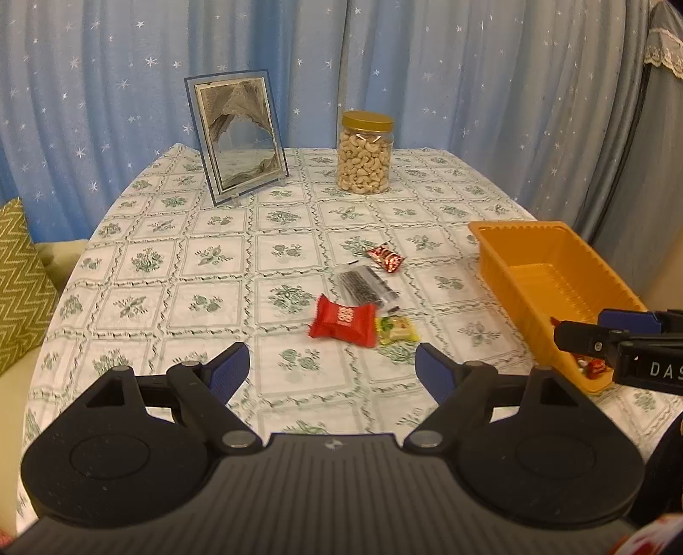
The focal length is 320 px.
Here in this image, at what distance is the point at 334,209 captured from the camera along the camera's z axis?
20.11 inches

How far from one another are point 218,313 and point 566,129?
4.483ft

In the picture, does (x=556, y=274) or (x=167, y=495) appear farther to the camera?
(x=556, y=274)

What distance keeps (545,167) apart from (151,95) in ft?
4.572

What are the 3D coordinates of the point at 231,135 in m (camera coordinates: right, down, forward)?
(-0.180, -0.235, 0.469)

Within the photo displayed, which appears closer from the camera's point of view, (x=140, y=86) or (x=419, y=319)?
(x=419, y=319)

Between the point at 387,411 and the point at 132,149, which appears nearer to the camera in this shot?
the point at 387,411

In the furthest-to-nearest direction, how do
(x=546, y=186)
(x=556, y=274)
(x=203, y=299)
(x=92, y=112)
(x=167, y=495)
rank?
(x=546, y=186)
(x=92, y=112)
(x=556, y=274)
(x=203, y=299)
(x=167, y=495)

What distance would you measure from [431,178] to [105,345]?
65.9 cm

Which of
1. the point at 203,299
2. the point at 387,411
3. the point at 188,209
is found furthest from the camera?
the point at 188,209

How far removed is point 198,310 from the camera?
332 millimetres

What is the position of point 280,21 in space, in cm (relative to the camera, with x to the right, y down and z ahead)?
(-14.7, -62.9, 59.0)

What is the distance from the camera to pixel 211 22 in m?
0.530

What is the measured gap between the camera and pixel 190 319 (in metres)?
0.320

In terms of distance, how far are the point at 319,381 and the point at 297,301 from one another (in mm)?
105

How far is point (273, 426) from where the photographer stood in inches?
9.57

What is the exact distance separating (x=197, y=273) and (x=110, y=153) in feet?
2.094

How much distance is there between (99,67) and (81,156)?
0.257m

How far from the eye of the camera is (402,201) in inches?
21.88

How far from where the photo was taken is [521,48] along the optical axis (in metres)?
0.691

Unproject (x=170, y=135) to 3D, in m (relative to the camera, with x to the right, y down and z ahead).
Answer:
(-0.445, -0.368, 0.688)

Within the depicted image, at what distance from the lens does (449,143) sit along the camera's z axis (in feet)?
2.798

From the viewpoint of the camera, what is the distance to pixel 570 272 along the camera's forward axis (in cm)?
40.9
